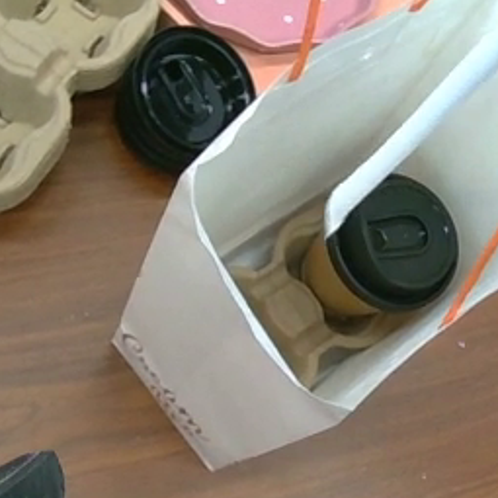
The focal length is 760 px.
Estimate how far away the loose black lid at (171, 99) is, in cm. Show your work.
Physical span: about 10.2 cm
Endpoints: (125, 145), (228, 43)
Span in the image = sqrt((228 - 125)^2 + (145 - 43)^2) = 145 px
Distance = focal length * physical span / span in the image = 760 * 10.2 / 145 = 53.5 cm
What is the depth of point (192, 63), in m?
0.531
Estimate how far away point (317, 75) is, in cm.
32.4
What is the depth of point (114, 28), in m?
0.508
